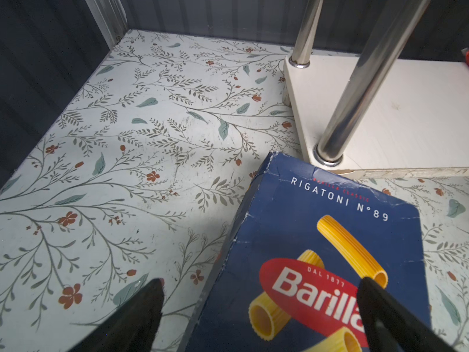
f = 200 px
[request] Looking through the wrist camera, do I go up or down to face the chrome leg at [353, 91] head-on? Reply in plain English.
[reply] Up, toward the chrome leg.
[request] Side offset from my fingertips to the chrome leg in cm? Reply in plain English.
[reply] It's 6.6 cm to the right.
[request] Say the depth of the chrome leg. I need it in cm. Reply in plain English.
[reply] About 13.7 cm from the camera.
